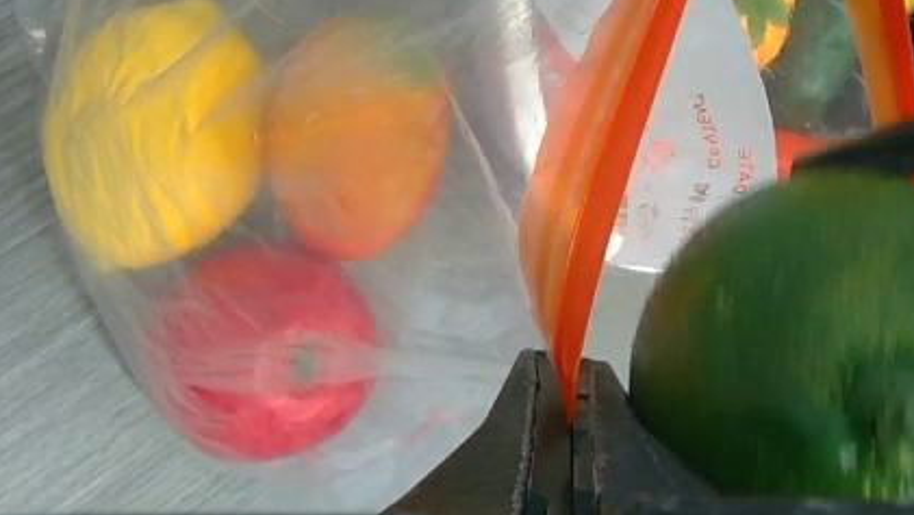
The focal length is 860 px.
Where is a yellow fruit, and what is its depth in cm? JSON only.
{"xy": [153, 118], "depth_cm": 28.2}
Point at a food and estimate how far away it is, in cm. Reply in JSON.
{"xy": [856, 337], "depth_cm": 10.8}
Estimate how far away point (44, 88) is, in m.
0.285
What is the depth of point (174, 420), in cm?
32.3
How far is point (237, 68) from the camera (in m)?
0.298
